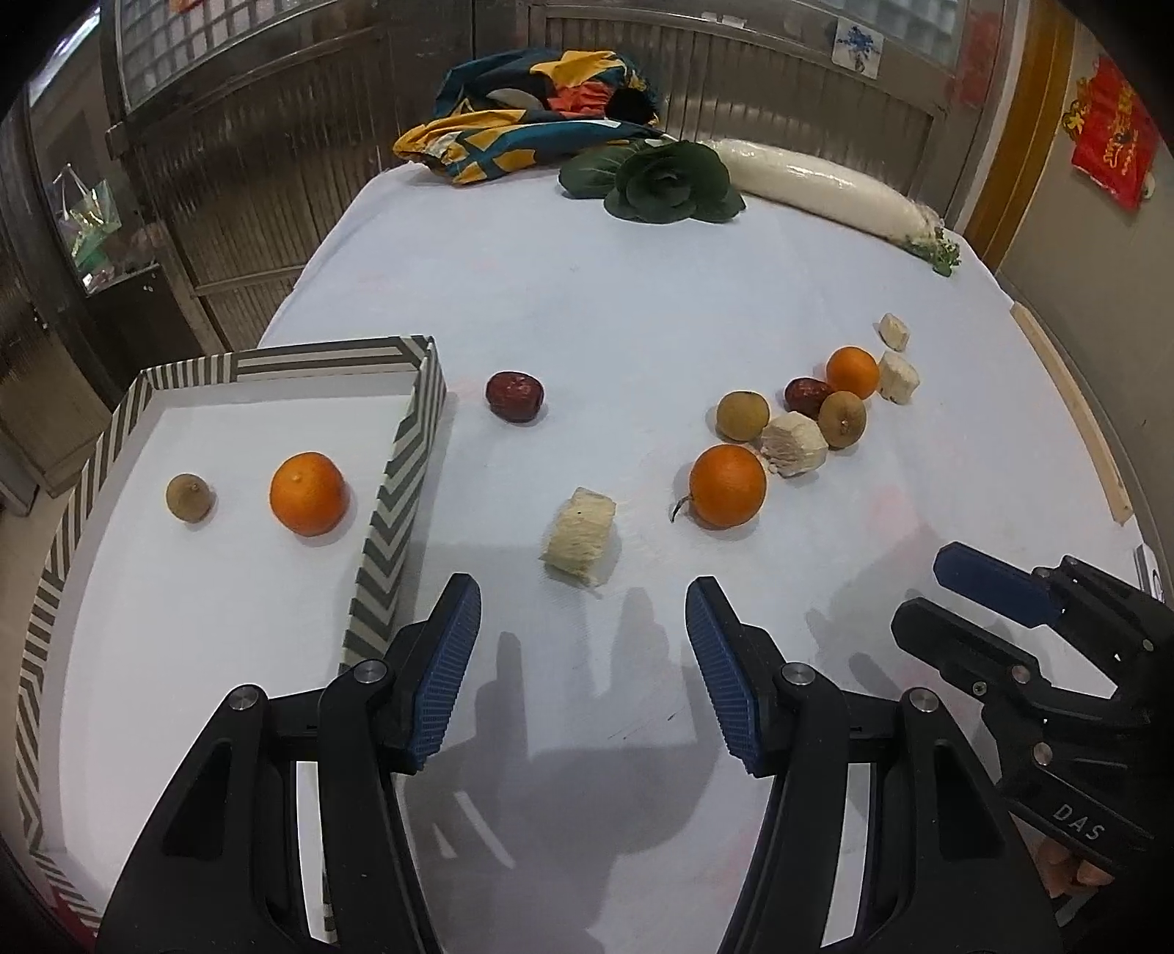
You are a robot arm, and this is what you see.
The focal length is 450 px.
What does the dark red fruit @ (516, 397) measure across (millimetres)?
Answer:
roughly 27 mm
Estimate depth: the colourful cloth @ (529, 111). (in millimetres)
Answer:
365 mm from the camera.
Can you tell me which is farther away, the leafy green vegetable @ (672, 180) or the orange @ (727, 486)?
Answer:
The leafy green vegetable is further.
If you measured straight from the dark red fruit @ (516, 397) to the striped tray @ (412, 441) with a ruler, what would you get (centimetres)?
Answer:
The distance is about 5.3 cm.
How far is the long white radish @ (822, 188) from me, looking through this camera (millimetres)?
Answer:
It's about 361 mm away.
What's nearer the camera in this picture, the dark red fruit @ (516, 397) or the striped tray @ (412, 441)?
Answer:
It looks like the striped tray is nearer.
